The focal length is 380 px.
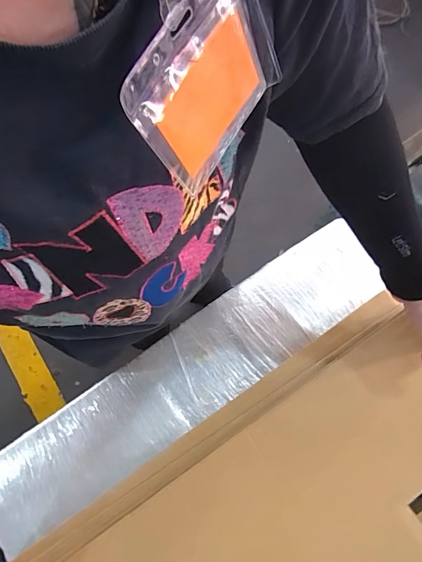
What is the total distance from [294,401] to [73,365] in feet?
3.181

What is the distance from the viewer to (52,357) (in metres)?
1.279

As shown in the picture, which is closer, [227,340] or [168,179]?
[168,179]

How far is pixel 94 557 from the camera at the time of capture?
18.69 inches

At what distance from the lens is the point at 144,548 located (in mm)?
501

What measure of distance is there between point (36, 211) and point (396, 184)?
351 millimetres

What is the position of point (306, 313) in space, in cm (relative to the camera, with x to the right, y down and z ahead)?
(16.3, 5.6, 64.2)

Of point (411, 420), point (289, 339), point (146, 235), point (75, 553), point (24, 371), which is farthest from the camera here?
point (24, 371)

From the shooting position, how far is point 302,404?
1.784 ft

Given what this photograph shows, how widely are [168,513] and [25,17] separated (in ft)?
1.864

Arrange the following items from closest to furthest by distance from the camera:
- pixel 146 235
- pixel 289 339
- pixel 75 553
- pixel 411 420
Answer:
pixel 146 235 → pixel 75 553 → pixel 411 420 → pixel 289 339

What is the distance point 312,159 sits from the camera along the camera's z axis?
1.395 ft

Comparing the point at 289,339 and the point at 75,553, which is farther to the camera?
the point at 289,339

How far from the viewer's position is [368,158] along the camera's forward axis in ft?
1.300

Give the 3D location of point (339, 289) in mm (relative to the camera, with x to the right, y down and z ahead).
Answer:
(225, 15, 666)

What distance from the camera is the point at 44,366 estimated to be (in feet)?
4.265

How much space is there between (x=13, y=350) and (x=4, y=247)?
4.371ft

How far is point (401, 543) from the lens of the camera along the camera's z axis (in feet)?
1.639

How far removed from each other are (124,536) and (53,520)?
0.113 meters

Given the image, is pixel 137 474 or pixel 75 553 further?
pixel 137 474

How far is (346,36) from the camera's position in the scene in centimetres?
27.7

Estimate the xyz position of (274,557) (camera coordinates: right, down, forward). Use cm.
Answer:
(9.0, 39.5, 52.7)

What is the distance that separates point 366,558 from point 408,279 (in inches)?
15.25
